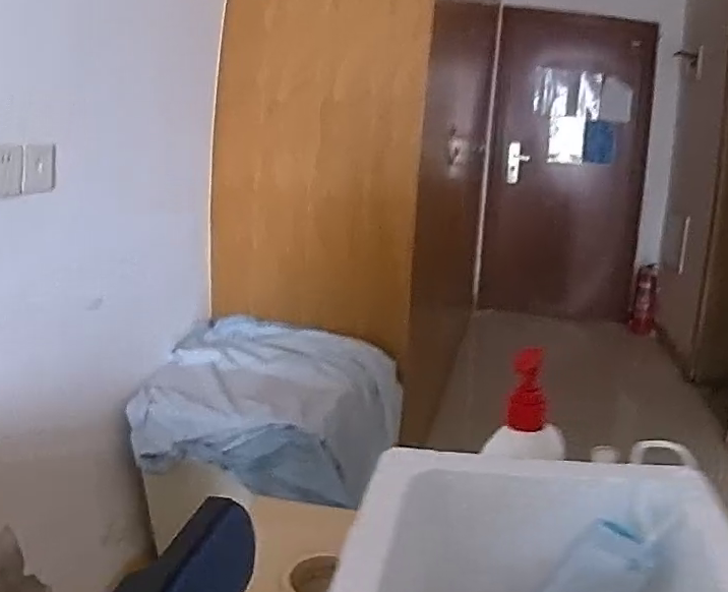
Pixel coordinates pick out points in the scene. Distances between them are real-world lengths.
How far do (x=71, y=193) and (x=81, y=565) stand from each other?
76.3 cm

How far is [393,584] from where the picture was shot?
9.71 inches

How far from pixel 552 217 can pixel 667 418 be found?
178.8 cm

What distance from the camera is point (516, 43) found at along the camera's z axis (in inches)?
146.43

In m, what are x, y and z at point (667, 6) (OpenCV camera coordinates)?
(1.864, -1.928, 3.409)

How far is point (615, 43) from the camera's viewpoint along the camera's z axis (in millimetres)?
3557

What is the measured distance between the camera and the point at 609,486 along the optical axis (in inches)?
11.63

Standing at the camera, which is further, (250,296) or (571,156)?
(571,156)

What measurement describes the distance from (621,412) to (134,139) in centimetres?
220.1

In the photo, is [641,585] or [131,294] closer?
[641,585]

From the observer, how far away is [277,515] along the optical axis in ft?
1.784

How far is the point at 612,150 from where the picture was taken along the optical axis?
12.176 feet

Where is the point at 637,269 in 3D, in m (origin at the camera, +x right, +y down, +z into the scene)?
(1.777, -0.187, 3.826)

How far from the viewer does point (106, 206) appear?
1.254m

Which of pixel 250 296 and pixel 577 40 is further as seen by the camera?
pixel 577 40

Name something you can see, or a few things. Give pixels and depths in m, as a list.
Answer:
- brown door [558,183]: 3.845 m

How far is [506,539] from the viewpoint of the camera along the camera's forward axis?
311mm

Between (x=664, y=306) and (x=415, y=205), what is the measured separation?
2576 millimetres
